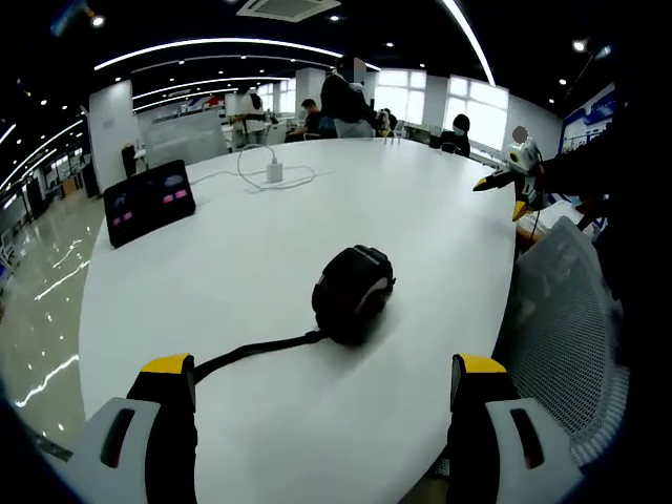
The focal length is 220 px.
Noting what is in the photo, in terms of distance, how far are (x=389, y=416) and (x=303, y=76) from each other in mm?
6830

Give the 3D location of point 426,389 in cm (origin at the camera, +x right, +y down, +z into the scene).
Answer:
(9.5, 13.1, 17.6)

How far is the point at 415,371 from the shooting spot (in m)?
0.19

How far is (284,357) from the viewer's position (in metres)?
0.20

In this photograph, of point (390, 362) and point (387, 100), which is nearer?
point (390, 362)

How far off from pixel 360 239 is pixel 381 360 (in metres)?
0.22

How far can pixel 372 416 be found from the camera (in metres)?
0.16

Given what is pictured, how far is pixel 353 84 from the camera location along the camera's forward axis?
1.21 m

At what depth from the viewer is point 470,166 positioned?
3.917 ft

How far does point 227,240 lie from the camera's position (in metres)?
0.36

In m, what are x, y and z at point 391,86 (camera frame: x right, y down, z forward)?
(1.617, -4.544, 4.533)

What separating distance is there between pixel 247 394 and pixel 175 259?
26.3 centimetres

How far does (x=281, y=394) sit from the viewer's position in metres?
0.17

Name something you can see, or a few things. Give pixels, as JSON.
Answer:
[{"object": "mesh chair", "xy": [562, 327]}]

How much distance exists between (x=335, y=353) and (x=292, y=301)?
85 millimetres

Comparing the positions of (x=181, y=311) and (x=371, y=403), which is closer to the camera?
(x=371, y=403)

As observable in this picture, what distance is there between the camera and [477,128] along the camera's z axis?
3.50m

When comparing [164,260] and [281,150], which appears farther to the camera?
[281,150]
